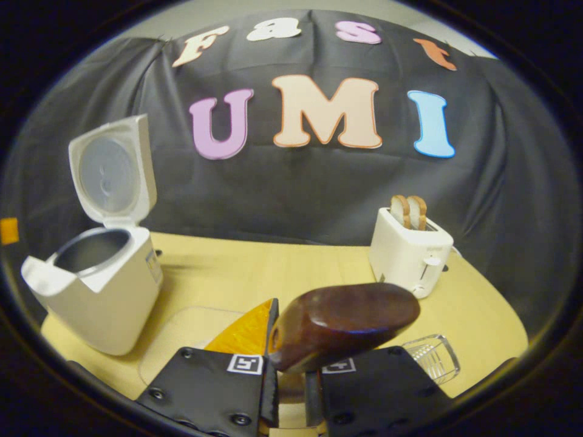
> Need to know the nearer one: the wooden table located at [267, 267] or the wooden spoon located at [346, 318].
the wooden spoon
